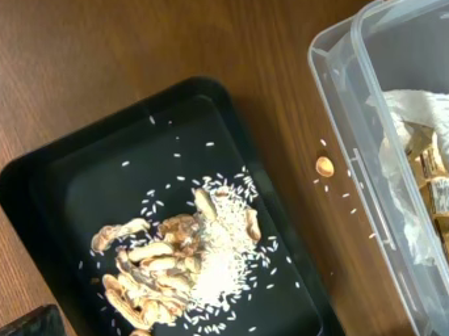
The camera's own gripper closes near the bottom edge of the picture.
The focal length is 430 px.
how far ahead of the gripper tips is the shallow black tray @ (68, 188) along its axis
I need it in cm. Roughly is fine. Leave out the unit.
24

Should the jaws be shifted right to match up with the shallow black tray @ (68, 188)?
Nope

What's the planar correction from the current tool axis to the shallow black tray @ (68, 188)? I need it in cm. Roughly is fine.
17 to the left, then 9 down

